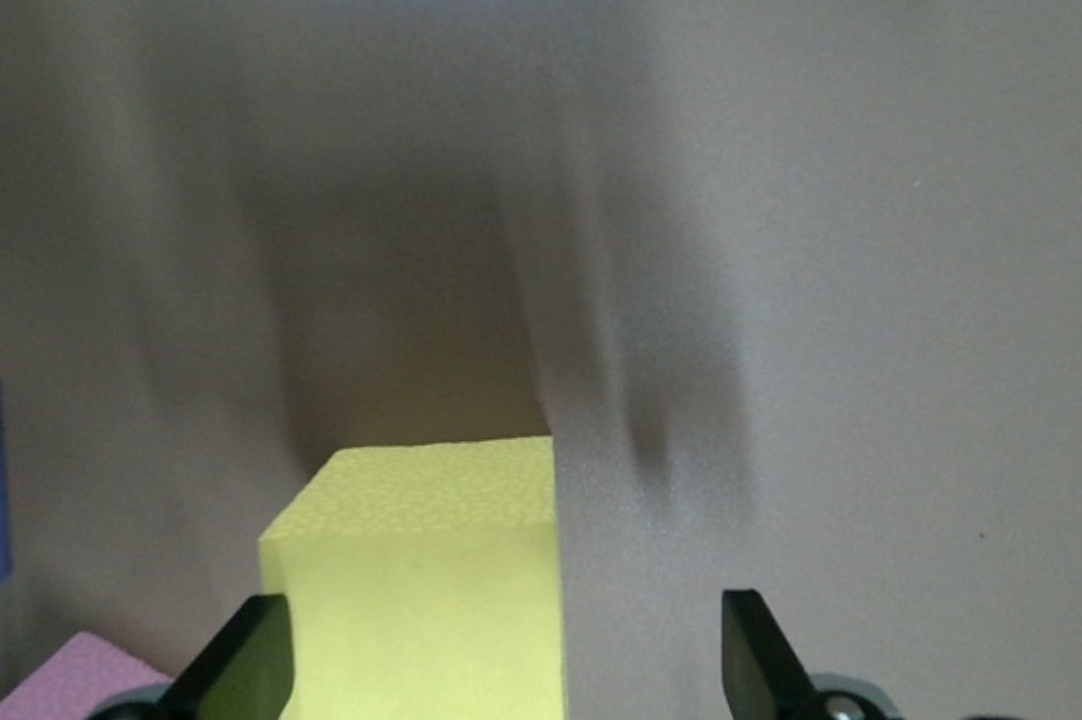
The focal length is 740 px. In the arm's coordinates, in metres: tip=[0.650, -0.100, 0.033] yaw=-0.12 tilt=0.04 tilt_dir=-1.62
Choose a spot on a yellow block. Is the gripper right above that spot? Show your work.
Yellow block: at (417, 616)
Spot straight below the gripper: (507, 601)
Gap right in the picture ≈ -0.016 m
Gap up in the picture ≈ 0.009 m (measured parallel to the ground, though from here the point appears below the landing spot)
Picture right, in the arm's axes = (cos(yaw), sin(yaw)) = (cos(-0.12), sin(-0.12)) = (0.993, -0.120)
Picture up, in the arm's axes = (-sin(yaw), cos(yaw)) = (0.120, 0.993)
Move = gap right · picture right + gap up · picture up = -0.016 · (0.993, -0.120) + 0.009 · (0.120, 0.993) = (-0.015, 0.011) m
Goal = tip + move = (0.650, -0.100) + (-0.015, 0.011) = (0.635, -0.089) m
Distance to move = √((-0.015)² + 0.011²) = 0.019 m
Lined up (within 0.02 m)? 0.019 < 0.02, so yes
